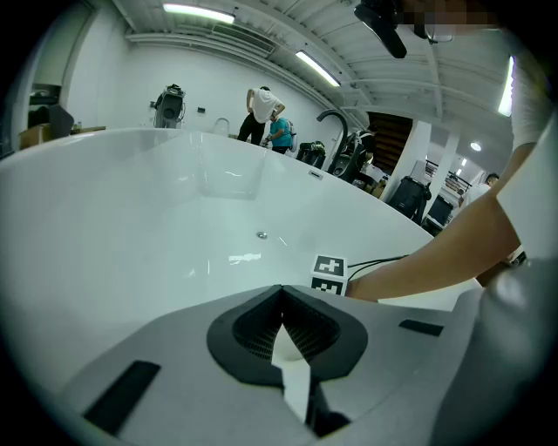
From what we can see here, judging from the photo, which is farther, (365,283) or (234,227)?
(234,227)

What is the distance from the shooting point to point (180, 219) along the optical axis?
1.983 feet

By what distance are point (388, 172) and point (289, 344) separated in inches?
181.15

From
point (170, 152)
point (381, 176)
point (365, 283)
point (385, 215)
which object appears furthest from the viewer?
point (381, 176)

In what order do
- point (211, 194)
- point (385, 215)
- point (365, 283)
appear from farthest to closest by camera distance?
point (211, 194), point (385, 215), point (365, 283)

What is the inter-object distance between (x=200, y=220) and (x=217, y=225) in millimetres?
103

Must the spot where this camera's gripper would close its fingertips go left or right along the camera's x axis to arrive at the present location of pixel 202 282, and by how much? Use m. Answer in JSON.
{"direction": "left", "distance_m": 0.276}

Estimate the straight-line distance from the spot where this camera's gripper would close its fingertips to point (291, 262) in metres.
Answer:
0.569

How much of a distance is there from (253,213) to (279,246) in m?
0.343

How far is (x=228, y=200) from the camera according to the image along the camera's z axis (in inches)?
38.21

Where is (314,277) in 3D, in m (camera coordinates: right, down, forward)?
(0.057, 0.093, 0.212)

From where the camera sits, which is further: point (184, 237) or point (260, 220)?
point (260, 220)

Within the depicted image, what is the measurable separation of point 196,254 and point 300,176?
2.243ft

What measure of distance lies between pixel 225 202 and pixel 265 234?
422mm

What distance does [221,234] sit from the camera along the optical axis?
642 mm

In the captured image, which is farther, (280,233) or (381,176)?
(381,176)

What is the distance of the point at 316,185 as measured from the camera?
66.9 cm

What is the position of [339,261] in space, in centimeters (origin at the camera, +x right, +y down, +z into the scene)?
(11.1, 7.3, 23.3)

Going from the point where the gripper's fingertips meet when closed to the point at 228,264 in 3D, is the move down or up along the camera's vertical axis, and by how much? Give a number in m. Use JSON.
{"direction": "down", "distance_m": 0.117}

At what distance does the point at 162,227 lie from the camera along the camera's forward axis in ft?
1.673

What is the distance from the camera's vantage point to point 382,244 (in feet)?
1.339

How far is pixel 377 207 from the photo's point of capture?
17.04 inches

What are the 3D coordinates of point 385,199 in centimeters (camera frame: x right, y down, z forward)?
(236.0, -53.1, 248.2)

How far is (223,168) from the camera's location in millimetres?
942

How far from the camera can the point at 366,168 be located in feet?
7.848

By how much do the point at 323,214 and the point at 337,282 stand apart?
46.2 centimetres

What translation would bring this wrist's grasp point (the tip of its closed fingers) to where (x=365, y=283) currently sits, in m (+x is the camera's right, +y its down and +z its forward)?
(0.143, 0.054, 0.089)
